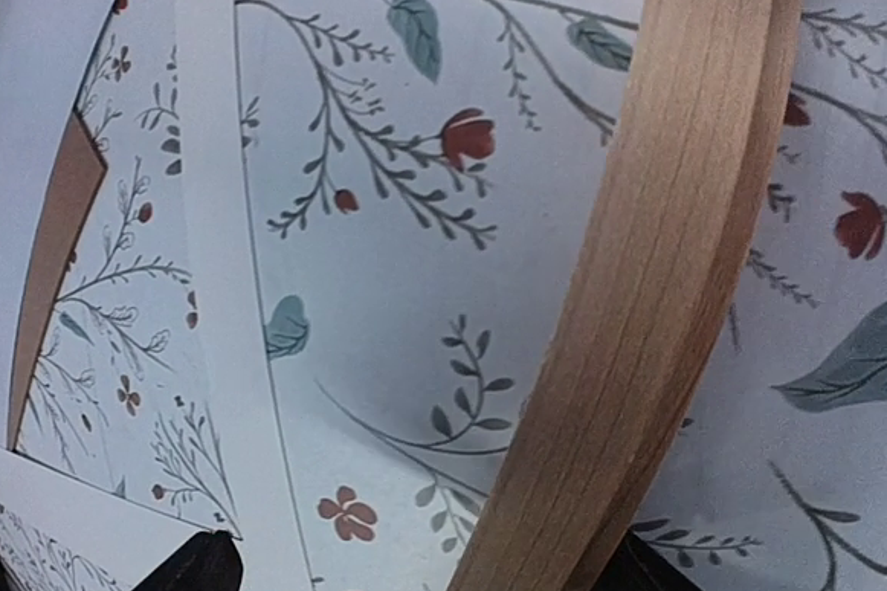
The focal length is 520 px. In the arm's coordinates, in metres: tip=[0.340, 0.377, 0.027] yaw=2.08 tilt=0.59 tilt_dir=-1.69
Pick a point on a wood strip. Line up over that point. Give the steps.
Wood strip: at (670, 223)
Spot straight below the gripper: (447, 517)
Gap right in the picture ≈ 0.043 m
Gap up in the picture ≈ 0.064 m
Picture right, in the arm's axes = (cos(yaw), sin(yaw)) = (cos(2.08), sin(2.08)) = (-0.487, 0.873)
Picture up, in the arm's axes = (-sin(yaw), cos(yaw)) = (-0.873, -0.487)
Move = gap right · picture right + gap up · picture up = 0.043 · (-0.487, 0.873) + 0.064 · (-0.873, -0.487) = (-0.077, 0.006) m
Target = tip + move = (0.340, 0.377) + (-0.077, 0.006) = (0.263, 0.383) m
Distance to move = √((-0.077)² + 0.006²) = 0.077 m
Lined up already (within 0.02 m)? 0.077 ≥ 0.02, so no
